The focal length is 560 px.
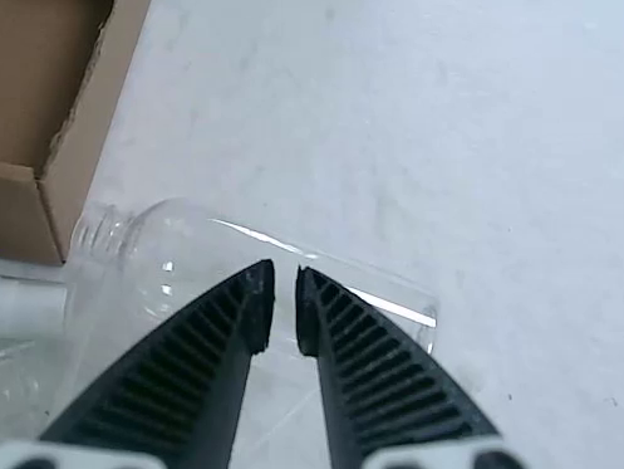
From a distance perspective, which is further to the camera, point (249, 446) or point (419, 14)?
point (419, 14)

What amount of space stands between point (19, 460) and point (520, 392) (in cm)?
17.2

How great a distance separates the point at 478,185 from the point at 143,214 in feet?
0.462

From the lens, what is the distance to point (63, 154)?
0.162 metres

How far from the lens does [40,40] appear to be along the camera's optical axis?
0.234m

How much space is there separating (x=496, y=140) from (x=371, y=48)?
76 mm

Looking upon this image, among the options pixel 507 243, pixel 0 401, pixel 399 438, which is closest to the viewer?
pixel 399 438

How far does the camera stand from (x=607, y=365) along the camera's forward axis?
0.215 m

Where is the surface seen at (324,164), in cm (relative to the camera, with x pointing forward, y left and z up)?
(23.5, -0.5, 2.9)

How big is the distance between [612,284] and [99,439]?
0.217 meters

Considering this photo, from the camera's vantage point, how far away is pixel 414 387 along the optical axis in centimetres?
9.5

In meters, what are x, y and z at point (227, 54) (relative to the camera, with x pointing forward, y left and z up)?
(0.254, 0.038, 0.081)

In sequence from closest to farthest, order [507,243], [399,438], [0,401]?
[399,438]
[0,401]
[507,243]

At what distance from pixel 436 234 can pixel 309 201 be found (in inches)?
2.10

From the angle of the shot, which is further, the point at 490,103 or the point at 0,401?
the point at 490,103

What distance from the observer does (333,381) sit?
0.100 m

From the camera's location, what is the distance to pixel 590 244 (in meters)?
0.244

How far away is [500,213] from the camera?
0.242 m

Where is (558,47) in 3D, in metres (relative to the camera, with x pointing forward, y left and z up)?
(0.310, -0.136, 0.103)

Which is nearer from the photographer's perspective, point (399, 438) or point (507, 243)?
point (399, 438)

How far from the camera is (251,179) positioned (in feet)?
0.732

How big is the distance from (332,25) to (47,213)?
0.176 meters

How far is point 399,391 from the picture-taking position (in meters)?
0.095
